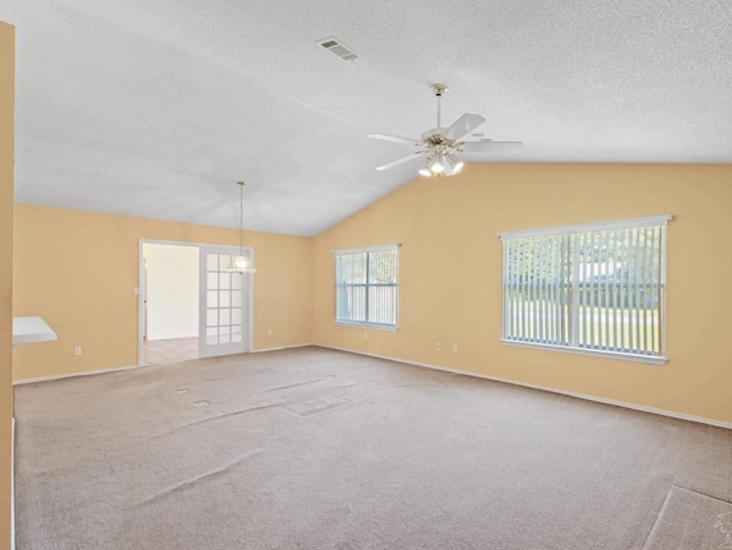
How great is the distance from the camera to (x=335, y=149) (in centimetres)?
518

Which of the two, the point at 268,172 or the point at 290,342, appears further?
the point at 290,342

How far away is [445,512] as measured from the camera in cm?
245

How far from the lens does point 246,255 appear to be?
25.7ft

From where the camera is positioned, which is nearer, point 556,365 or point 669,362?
point 669,362

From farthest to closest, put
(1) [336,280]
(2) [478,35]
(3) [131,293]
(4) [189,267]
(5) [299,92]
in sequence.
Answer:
(4) [189,267] → (1) [336,280] → (3) [131,293] → (5) [299,92] → (2) [478,35]

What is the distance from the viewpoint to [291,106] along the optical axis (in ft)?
13.3

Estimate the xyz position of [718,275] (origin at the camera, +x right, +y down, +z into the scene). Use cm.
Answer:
(338, 0, 392)

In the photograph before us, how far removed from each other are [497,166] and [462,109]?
2.58m

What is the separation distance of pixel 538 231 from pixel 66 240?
6.46 meters

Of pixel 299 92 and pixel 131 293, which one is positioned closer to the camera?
pixel 299 92

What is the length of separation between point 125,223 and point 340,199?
11.2 ft

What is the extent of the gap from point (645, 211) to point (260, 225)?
602 cm

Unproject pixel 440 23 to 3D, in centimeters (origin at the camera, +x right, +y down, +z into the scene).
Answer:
(37, -125, 203)

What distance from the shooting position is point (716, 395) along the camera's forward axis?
393 cm

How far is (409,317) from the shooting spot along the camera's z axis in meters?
6.85

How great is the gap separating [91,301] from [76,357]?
2.66 feet

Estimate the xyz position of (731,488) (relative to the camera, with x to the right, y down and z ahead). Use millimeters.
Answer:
(2449, 1428, 2746)

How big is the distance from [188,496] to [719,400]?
4699mm

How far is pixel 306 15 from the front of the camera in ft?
7.02

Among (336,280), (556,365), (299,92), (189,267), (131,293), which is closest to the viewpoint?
(299,92)

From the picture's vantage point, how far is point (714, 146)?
3.33 metres

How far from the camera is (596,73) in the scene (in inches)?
89.4
